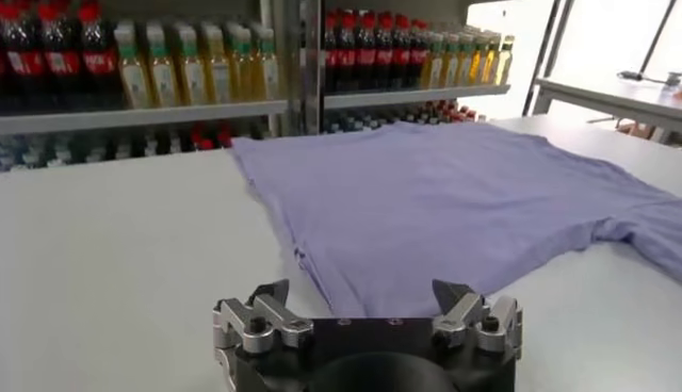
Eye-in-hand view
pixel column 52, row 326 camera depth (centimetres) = 25.5
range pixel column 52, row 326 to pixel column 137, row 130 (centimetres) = 103.3
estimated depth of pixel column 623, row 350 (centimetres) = 26.6
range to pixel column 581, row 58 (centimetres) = 251.1
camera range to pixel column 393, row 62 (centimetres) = 120.7
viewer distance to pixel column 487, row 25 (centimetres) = 160.4
